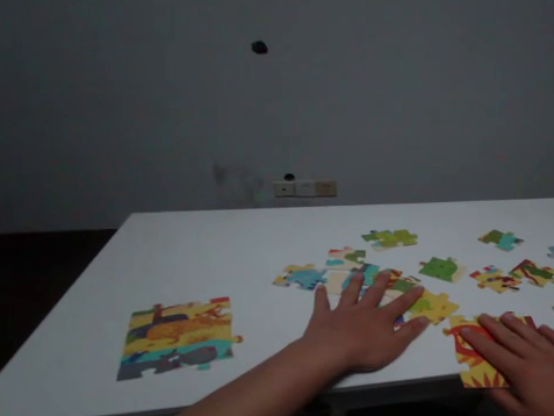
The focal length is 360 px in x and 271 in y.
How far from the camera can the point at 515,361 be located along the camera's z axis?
270mm

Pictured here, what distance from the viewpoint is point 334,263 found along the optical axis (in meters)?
0.51

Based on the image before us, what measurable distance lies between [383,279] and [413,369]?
161 mm

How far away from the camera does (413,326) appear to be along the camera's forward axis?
348 millimetres

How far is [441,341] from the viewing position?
0.34m

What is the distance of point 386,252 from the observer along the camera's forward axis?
0.52m

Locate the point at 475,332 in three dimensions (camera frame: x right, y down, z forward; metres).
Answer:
(0.208, 0.175, 0.326)

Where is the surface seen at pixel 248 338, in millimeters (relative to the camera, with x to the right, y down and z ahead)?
(-35, 189, 401)

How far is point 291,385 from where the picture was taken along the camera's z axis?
10.09 inches

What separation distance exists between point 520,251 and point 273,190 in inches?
48.00

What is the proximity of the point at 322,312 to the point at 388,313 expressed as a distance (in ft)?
0.26

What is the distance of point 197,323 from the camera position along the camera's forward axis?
43.7 centimetres

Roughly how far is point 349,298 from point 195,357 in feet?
0.60

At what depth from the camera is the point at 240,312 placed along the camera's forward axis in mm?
442

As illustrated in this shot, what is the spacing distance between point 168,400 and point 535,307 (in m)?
0.42

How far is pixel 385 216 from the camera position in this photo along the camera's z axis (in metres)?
0.64

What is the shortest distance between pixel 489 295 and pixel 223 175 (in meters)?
1.36

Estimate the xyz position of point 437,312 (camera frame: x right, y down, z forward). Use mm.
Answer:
(184, 160, 379)
